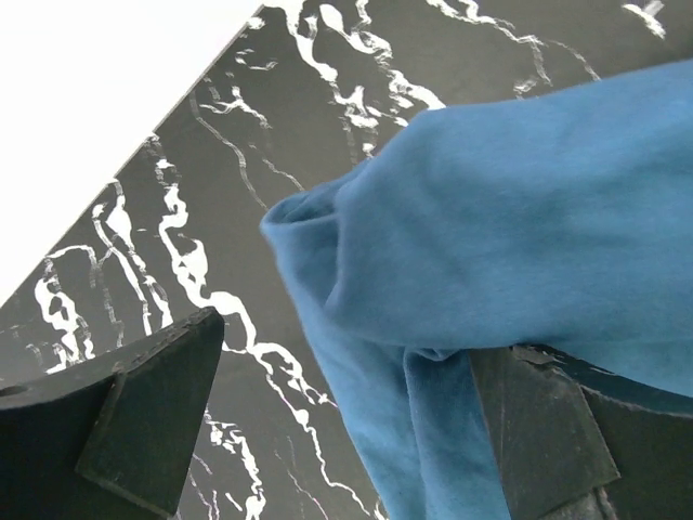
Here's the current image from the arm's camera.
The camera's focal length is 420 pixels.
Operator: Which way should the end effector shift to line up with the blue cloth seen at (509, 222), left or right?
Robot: right
